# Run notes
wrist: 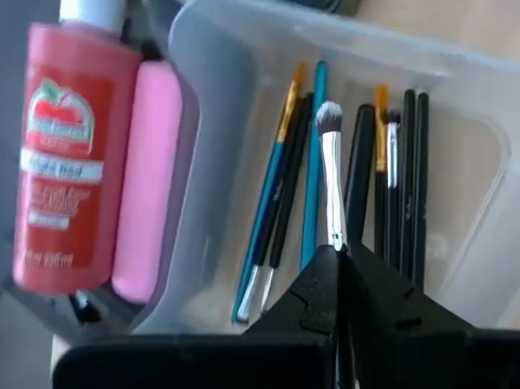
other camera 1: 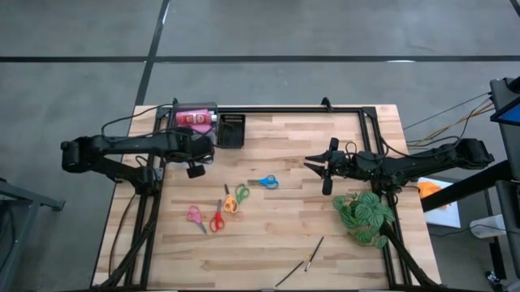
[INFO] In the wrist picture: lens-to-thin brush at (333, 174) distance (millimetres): 128
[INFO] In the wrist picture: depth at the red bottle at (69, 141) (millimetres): 168
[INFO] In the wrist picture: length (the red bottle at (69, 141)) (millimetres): 138
